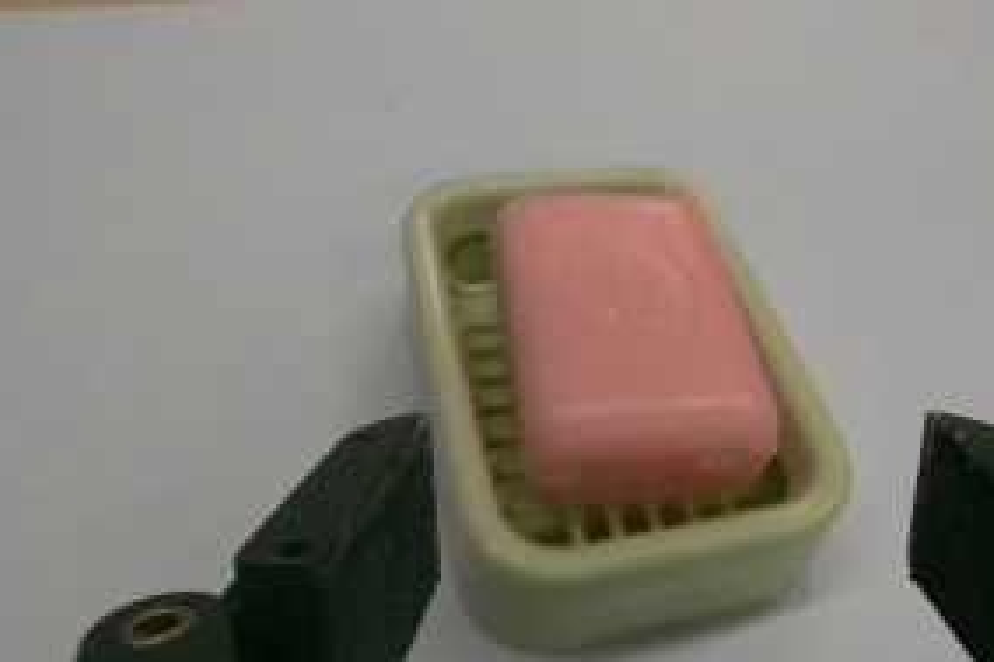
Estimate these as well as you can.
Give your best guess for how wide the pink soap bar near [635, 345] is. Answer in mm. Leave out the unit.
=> 52
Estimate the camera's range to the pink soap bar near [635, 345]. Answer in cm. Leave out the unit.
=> 16
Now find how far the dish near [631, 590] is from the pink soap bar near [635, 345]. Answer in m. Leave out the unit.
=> 0.05
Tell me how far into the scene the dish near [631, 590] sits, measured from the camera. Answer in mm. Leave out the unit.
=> 150
